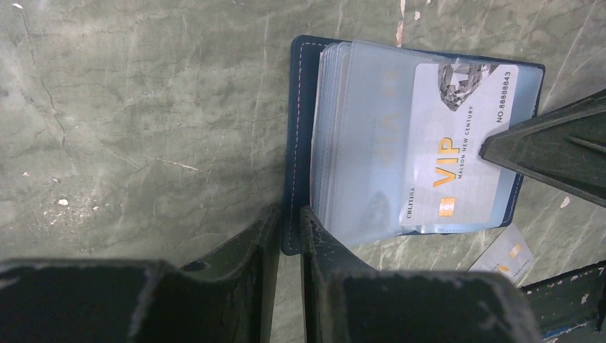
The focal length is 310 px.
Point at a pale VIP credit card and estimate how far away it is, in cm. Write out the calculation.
Location: (464, 92)
Edges: (449, 222), (467, 63)
Span in the image = sqrt((467 - 449)**2 + (222 - 63)**2) = 160 px
Physical span ~ 8.5 cm
Distance = focal length * physical span / span in the image = 310 * 8.5 / 160 = 16.5 cm
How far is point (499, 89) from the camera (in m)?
0.155
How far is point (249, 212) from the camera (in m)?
0.148
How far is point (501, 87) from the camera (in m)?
0.155
